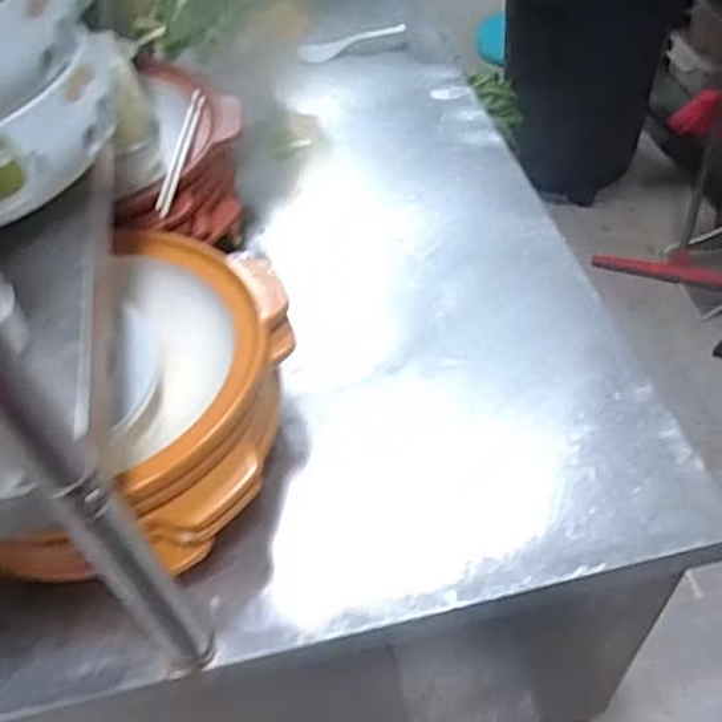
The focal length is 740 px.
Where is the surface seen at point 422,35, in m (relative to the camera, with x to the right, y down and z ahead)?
(0.115, -0.609, 1.384)

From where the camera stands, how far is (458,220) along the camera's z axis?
3.390ft

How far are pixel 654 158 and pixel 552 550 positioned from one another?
80.34 inches

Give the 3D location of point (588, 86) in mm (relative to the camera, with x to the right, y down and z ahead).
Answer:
(634, -764, 2064)

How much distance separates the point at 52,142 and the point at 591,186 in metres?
1.983

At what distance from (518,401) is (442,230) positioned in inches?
12.29

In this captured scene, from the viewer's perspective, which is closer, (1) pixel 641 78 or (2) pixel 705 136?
(2) pixel 705 136

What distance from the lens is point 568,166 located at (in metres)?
2.208

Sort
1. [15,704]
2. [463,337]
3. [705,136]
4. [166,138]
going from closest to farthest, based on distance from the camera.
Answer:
[15,704] < [463,337] < [166,138] < [705,136]

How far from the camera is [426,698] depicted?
1.360 m

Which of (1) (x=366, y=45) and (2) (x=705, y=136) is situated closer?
(1) (x=366, y=45)

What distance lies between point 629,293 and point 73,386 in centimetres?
188.4

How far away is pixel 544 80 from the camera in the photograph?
2.075m

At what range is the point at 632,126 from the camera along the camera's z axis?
2168 mm

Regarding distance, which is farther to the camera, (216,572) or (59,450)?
(216,572)

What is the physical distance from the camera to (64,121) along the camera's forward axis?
539mm

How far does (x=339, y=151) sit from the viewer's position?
3.852 ft

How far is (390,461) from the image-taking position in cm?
83.1

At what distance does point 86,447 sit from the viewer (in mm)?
438

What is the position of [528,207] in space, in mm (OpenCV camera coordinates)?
(231, -211, 1017)

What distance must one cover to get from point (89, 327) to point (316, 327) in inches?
17.21

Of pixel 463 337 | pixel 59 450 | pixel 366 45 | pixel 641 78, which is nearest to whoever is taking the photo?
pixel 59 450

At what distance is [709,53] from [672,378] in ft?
3.483
